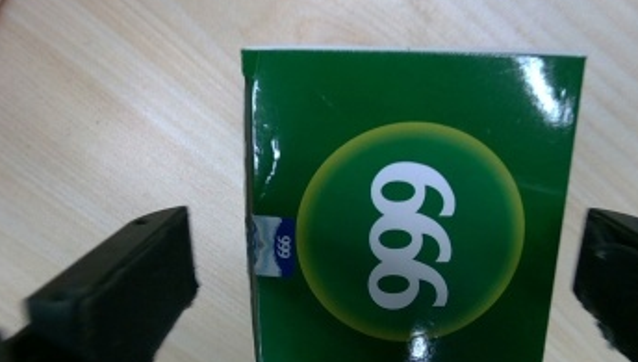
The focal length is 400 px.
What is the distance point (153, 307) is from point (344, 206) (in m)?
0.044

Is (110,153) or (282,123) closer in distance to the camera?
(282,123)

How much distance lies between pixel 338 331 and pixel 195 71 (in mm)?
118

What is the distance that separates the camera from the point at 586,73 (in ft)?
0.510

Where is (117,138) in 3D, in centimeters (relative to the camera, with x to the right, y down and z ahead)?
(-8.3, -1.8, 17.3)

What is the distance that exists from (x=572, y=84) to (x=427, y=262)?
5.1cm

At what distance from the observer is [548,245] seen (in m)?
0.085

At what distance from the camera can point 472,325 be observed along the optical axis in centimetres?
9.7

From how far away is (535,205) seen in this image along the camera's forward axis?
0.090 m

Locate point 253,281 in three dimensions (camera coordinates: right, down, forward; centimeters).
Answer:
(-1.6, 2.5, 10.0)

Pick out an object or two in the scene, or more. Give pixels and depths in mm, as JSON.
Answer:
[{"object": "green box", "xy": [412, 218], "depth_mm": 93}]

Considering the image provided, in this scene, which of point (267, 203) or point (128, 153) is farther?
point (128, 153)

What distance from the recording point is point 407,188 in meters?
0.092

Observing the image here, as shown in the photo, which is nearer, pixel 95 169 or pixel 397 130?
pixel 397 130

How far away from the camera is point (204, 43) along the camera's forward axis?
0.163m

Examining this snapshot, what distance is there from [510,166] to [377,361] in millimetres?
58

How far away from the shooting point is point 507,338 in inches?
3.83

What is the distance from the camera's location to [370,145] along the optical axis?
0.091 metres
